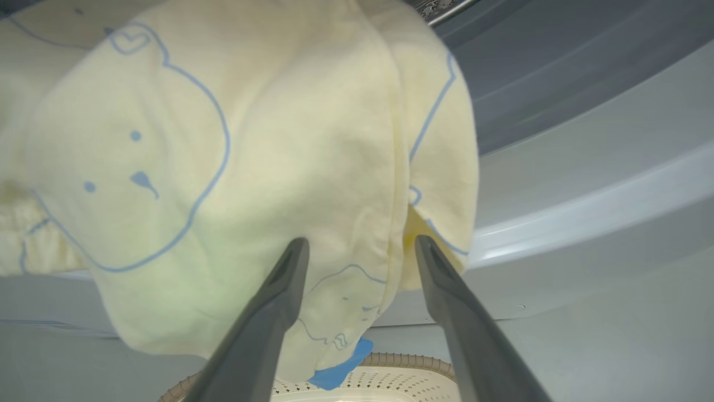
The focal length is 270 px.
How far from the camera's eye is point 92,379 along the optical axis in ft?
0.959
